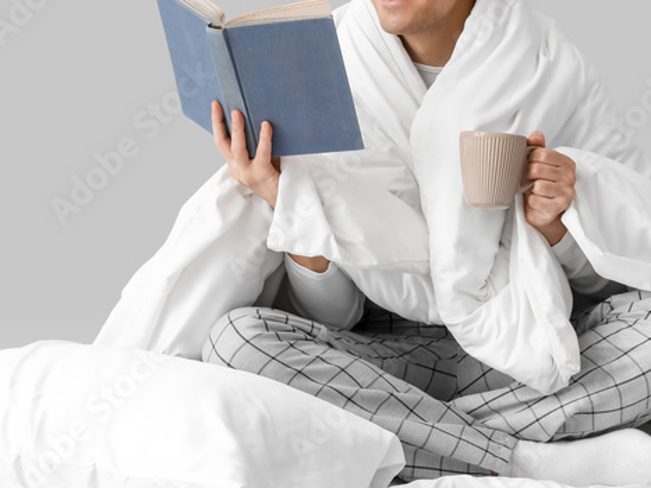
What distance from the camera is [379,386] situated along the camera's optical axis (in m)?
3.60

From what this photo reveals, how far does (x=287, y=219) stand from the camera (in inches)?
141

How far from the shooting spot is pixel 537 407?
11.8 ft

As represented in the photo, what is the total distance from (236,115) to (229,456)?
2.67 feet

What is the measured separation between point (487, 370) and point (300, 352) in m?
0.50

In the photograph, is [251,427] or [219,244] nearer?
[251,427]

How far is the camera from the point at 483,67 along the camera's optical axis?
12.5ft

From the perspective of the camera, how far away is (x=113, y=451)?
123 inches

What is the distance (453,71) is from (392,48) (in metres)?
0.18

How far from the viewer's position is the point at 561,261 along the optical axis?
3.80 m

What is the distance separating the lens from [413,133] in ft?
12.5

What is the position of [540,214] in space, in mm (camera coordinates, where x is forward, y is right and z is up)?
(3634, 470, 65)

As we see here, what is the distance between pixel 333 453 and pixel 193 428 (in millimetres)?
280

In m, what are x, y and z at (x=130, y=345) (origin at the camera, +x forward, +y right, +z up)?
(3.80, -0.44, -0.23)

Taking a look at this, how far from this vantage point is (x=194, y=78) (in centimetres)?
356

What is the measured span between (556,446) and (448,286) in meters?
0.42

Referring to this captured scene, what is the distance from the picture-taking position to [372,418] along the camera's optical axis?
3511mm

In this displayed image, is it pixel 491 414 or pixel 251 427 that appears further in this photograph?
pixel 491 414

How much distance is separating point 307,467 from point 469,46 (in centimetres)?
117

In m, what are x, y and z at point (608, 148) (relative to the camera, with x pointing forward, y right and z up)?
(3.88, 0.66, 0.22)
